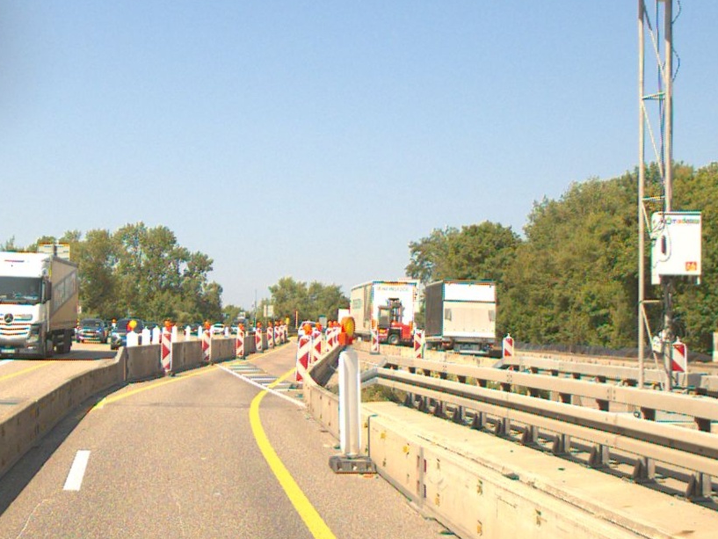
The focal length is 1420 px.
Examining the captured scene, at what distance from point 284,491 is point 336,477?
124cm

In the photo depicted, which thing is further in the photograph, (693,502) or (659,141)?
(659,141)

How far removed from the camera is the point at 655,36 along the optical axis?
58.0 feet

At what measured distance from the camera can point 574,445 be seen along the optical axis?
53.2 ft

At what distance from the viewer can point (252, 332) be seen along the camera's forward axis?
75.4 meters

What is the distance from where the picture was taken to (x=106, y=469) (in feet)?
46.9

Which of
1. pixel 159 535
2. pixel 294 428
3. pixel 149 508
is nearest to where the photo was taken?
pixel 159 535

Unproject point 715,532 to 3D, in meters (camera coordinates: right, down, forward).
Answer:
(2.47, 1.75, 10.20)

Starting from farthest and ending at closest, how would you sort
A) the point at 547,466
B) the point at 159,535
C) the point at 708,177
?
the point at 708,177 > the point at 547,466 > the point at 159,535

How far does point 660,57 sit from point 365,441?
582cm

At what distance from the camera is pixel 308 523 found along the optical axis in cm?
1072

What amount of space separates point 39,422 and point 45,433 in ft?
3.67

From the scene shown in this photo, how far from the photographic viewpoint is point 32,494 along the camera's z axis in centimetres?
1207

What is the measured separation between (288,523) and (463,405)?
435 inches

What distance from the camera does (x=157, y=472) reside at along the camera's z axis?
1402 centimetres

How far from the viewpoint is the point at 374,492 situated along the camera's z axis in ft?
41.7

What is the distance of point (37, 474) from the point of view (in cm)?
1363

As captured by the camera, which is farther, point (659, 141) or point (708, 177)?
point (708, 177)

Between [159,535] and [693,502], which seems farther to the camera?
[693,502]

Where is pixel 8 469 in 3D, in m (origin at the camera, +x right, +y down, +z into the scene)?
(-3.39, 1.84, 13.44)

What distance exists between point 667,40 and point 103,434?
846 centimetres

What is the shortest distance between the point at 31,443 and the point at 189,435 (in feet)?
9.89

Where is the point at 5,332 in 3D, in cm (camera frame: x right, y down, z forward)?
(-1325, 227, 5233)
